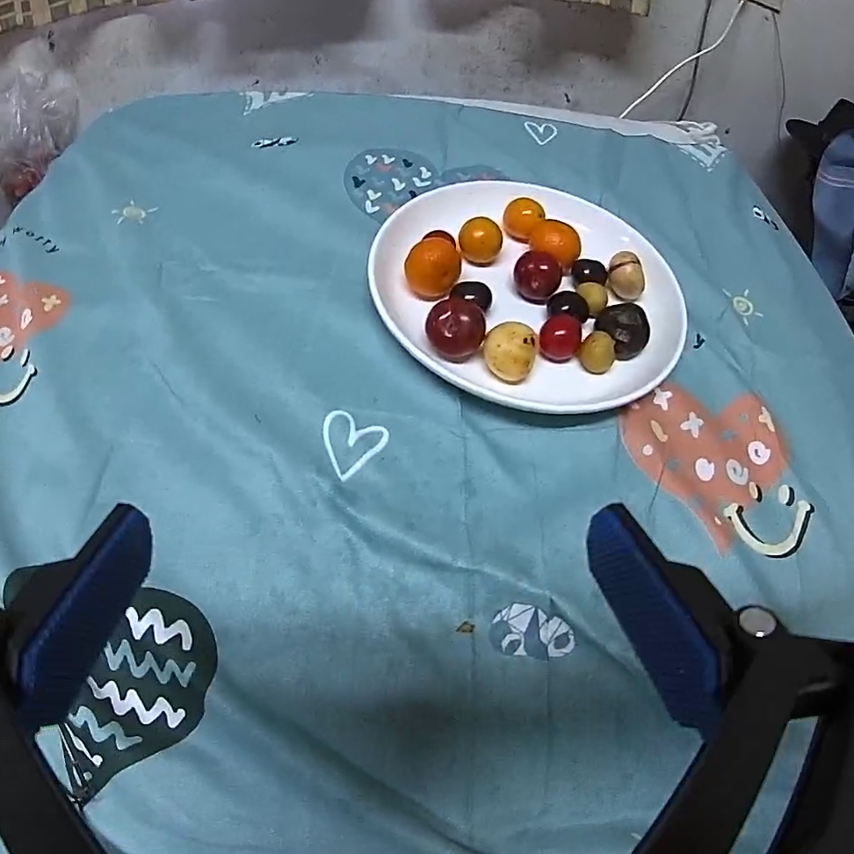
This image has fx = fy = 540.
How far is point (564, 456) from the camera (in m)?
0.34
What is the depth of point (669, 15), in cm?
86.9
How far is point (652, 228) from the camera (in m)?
0.48
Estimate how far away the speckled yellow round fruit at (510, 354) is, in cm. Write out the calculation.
Physical size ≈ 4.1 cm
Edges: (510, 322), (510, 382)
Apparent size = 382 - 322 = 60 px
Depth = focal length * physical size / apparent size = 540 * 4.1 / 60 = 36.9 cm
